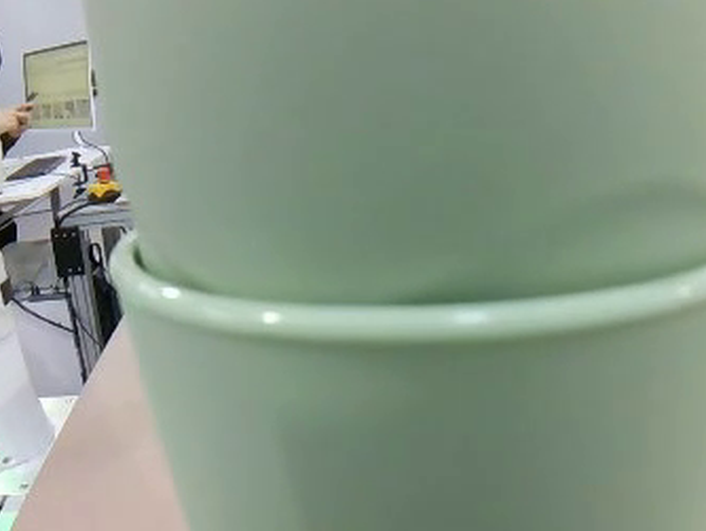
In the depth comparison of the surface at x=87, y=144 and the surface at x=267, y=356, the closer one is the surface at x=267, y=356.
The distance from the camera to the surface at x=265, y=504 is 2.8 inches.
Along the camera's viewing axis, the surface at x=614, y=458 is 2.5 inches out.
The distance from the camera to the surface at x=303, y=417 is 2.6 inches.
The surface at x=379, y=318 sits 2.4 inches from the camera.
